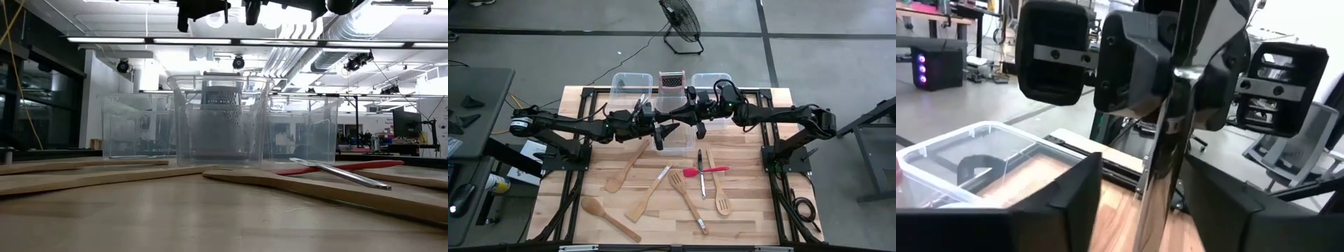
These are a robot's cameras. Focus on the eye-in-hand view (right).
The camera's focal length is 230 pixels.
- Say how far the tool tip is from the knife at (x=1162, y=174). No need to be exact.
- ~2cm
